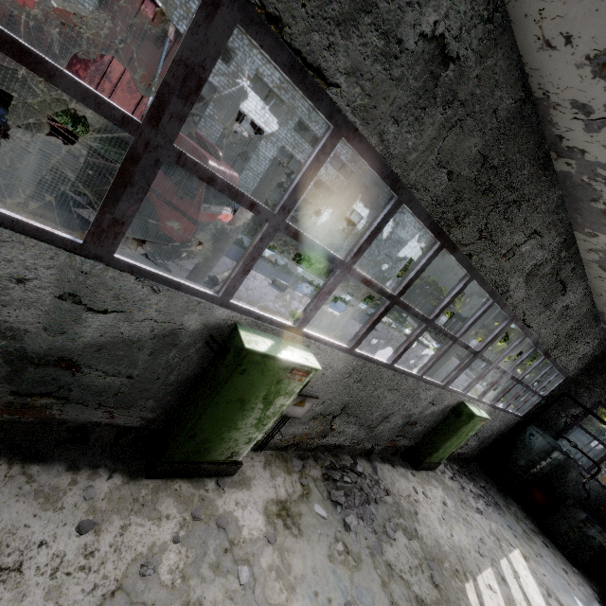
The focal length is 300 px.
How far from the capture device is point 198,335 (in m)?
3.79

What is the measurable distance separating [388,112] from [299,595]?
20.3 ft

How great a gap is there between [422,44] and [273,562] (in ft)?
21.5

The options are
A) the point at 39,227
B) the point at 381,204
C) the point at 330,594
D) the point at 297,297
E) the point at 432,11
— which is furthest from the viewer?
the point at 381,204

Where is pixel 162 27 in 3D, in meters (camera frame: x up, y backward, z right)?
(7.22, -7.95, -3.69)

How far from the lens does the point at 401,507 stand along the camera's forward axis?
720cm

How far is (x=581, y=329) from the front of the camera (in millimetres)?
9570

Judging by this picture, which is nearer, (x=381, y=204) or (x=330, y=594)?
(x=330, y=594)

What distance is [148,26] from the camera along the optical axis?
24.9ft

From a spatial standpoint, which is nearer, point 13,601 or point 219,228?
point 13,601

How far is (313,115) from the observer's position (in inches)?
991

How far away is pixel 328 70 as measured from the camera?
2742 mm

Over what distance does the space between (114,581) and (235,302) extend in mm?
3183

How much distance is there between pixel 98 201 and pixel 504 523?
15.6 metres

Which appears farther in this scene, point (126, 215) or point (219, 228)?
point (219, 228)

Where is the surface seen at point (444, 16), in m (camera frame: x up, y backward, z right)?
(2.73, -2.88, 1.35)

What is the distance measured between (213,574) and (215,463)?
4.23ft

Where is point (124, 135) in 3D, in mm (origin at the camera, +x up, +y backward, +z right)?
(9652, -17500, -10309)

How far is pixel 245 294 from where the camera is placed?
12.5 metres

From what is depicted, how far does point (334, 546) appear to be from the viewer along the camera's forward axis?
516 centimetres

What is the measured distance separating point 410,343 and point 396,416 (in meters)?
2.56

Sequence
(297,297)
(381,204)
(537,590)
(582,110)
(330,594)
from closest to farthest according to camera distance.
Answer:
(582,110) < (330,594) < (537,590) < (297,297) < (381,204)

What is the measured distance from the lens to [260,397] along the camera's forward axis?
4211 mm
